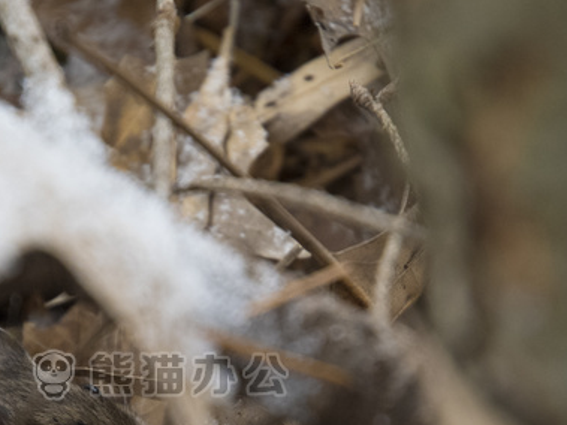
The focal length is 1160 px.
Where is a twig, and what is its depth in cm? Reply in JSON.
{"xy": [226, 165], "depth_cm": 16.6}
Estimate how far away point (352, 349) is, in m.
0.128
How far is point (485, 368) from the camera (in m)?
0.111
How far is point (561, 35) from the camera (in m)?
0.099
